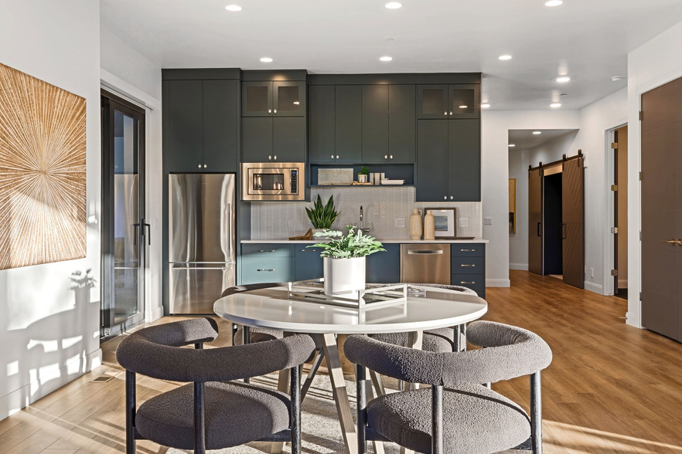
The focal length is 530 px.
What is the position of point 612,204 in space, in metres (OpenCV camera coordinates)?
(3.72, -0.31, 7.18)

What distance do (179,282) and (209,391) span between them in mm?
4082

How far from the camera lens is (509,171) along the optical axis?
1098 centimetres

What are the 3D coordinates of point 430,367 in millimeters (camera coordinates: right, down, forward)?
(247, 388, 1455)

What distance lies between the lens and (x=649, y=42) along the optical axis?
490 centimetres

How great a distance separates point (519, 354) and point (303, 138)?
462cm

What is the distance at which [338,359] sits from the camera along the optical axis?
2146mm

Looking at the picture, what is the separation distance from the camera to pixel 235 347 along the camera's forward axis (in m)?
1.61

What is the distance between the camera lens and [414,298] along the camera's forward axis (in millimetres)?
2363

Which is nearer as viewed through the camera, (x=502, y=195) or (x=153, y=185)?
(x=153, y=185)

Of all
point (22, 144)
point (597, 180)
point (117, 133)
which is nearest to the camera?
point (22, 144)

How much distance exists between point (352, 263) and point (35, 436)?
1.82 meters

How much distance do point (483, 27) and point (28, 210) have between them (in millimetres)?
3736

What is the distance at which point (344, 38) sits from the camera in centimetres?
479

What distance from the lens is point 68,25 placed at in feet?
11.6

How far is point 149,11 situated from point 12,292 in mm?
2403

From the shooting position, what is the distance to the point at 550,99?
7.43 m

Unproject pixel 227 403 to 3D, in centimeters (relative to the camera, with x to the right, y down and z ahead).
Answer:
(-38, 59, 177)

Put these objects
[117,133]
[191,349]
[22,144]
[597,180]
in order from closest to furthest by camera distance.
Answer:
[191,349]
[22,144]
[117,133]
[597,180]

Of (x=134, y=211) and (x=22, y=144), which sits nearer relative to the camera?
(x=22, y=144)

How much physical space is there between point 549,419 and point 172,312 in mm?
4217

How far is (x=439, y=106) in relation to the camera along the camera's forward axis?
6.02 meters

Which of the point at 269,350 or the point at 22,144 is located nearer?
the point at 269,350
